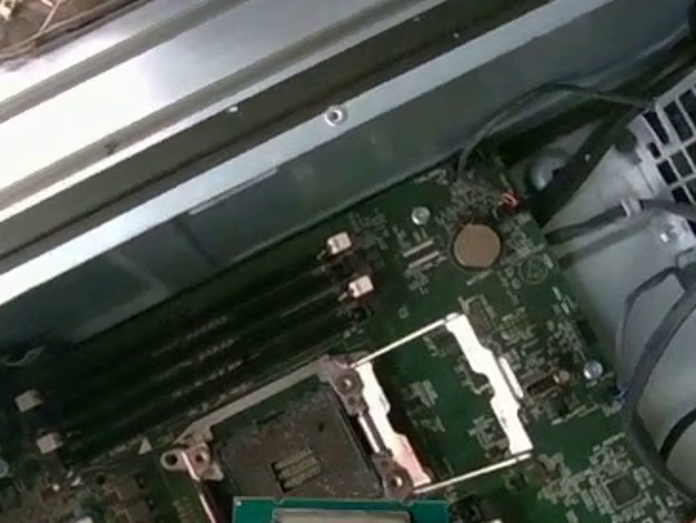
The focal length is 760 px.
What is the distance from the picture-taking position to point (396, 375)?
0.330 m

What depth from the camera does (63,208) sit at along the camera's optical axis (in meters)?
0.184

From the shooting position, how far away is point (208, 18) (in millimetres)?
374

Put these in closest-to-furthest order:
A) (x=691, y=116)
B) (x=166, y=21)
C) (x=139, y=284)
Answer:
(x=139, y=284), (x=691, y=116), (x=166, y=21)

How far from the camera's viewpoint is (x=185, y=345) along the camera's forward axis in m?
0.326

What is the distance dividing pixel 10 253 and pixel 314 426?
0.172 metres

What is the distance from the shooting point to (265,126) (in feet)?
0.626

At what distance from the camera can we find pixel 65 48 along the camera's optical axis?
0.369m

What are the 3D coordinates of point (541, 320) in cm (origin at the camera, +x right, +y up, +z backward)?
(8.4, -2.6, -33.7)

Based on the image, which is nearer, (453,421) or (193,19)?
(453,421)

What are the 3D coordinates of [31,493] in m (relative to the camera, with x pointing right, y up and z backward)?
(-0.138, -0.101, -0.314)

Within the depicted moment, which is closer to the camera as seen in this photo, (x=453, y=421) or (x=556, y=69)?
(x=556, y=69)

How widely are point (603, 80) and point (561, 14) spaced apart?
162 millimetres

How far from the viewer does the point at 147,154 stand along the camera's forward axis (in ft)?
0.615

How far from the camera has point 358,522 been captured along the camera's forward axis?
0.520 ft

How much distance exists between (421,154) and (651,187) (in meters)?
0.120

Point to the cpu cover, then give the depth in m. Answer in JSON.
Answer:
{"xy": [449, 398], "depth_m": 0.330}

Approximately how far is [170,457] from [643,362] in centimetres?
19.7
